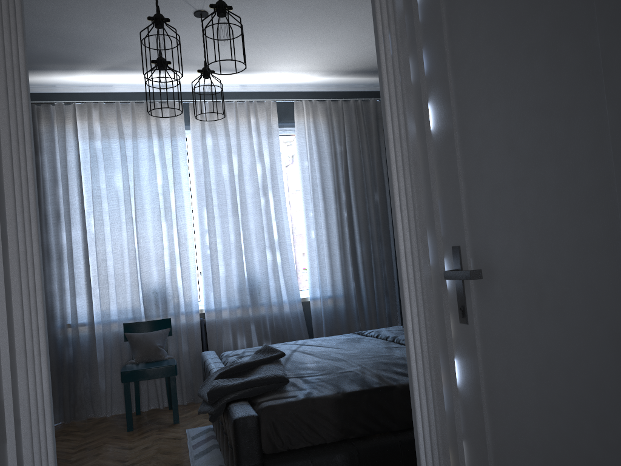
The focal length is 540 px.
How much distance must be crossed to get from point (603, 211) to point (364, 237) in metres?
4.41

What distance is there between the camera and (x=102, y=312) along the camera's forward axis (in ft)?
15.4

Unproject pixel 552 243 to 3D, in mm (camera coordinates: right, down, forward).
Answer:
(497, 3, 1106)

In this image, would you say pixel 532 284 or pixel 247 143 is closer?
pixel 532 284

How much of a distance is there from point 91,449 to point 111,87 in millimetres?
3193

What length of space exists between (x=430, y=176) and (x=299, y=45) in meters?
3.37

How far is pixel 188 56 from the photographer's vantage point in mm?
4539

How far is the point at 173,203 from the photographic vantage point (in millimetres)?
4971

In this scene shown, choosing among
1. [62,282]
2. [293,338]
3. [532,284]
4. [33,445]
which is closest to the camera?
[532,284]

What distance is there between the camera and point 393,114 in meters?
1.59

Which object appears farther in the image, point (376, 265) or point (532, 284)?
point (376, 265)

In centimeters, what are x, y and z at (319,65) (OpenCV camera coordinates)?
(9, -165, 503)

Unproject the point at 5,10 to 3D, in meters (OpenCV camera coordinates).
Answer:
(-0.75, -0.57, 1.32)

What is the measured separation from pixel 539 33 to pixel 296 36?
3.53 m

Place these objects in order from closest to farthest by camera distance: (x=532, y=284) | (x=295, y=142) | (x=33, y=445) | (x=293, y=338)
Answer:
1. (x=532, y=284)
2. (x=33, y=445)
3. (x=293, y=338)
4. (x=295, y=142)

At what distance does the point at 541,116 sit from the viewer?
1.11 meters

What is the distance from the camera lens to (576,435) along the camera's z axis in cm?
108

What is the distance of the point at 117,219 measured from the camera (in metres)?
4.78

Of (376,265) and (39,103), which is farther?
(376,265)

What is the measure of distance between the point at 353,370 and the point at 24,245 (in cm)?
183

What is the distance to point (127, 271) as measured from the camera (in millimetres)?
4812

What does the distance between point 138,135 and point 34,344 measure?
3.91 meters

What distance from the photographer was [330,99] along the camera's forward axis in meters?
5.40
